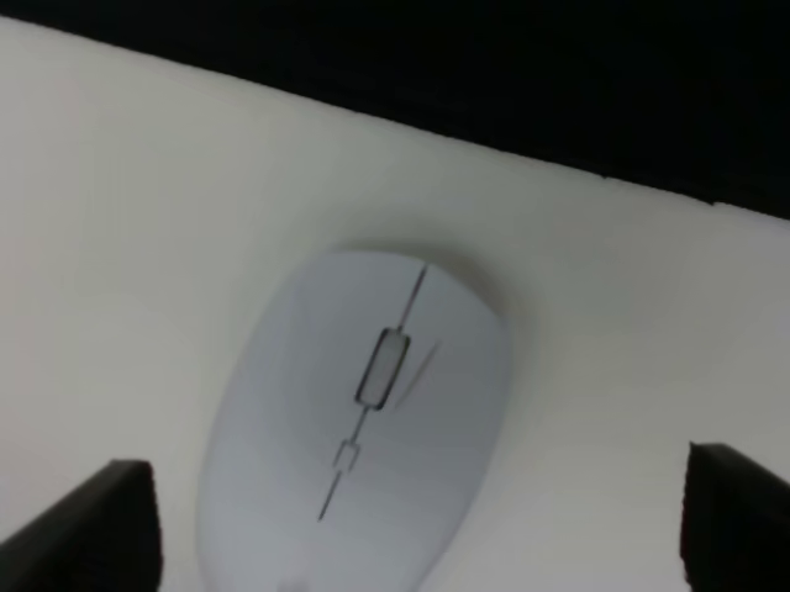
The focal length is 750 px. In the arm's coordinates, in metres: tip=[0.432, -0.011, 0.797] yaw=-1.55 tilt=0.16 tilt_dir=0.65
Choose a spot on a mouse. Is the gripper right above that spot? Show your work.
Mouse: pixel (358, 424)
Going straight down, the gripper lands at: (425, 345)
Offset right in the image: about -0.016 m
Offset up in the image: about -0.022 m
Image right, in the arm's axes = (cos(yaw), sin(yaw)) = (cos(-1.55), sin(-1.55)) = (0.021, -1.000)
Image up, in the arm's axes = (-sin(yaw), cos(yaw)) = (1.000, 0.021)
Move = offset right * image right + offset up * image up = -0.016 * (0.021, -1.000) + (-0.022) * (1.000, 0.021) = (-0.022, 0.016) m
New position = tip + move = (0.432, -0.011) + (-0.022, 0.016) = (0.410, 0.005) m
Length of the move = sqrt((-0.022)^2 + 0.016^2) = 0.027 m
Lined up (within 0.02 m)? 0.027 >= 0.02, so no
